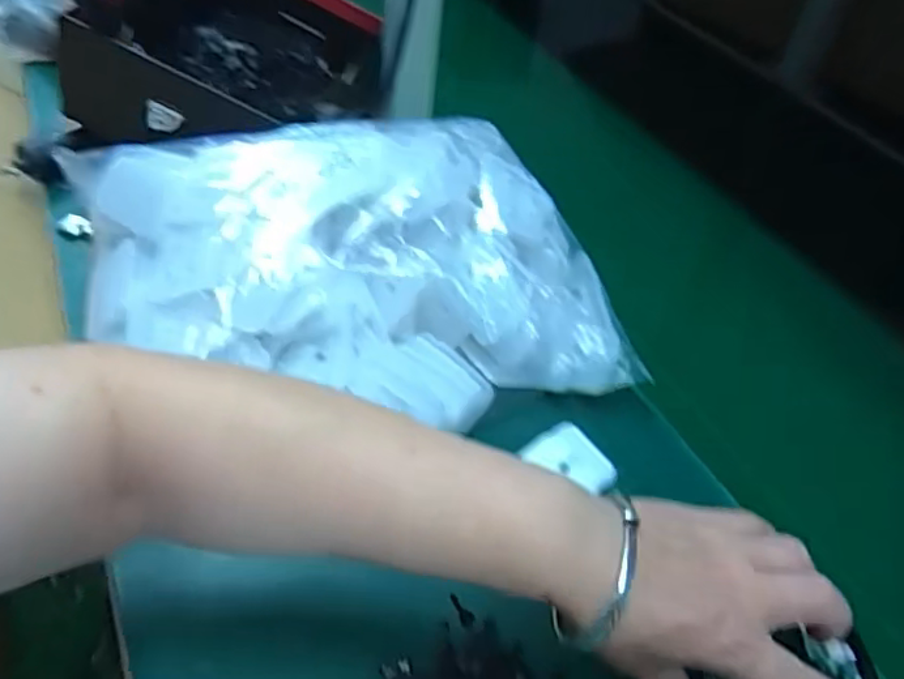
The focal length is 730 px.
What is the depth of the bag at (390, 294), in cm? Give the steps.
Edge pixels: (85, 316), (590, 260)
Physical span ≈ 35.0 cm
Apparent span = √((590 - 85)² + (316 - 260)²) = 508 px
Depth = focal length × physical span / apparent span = 730 × 35.0 / 508 = 50.3 cm
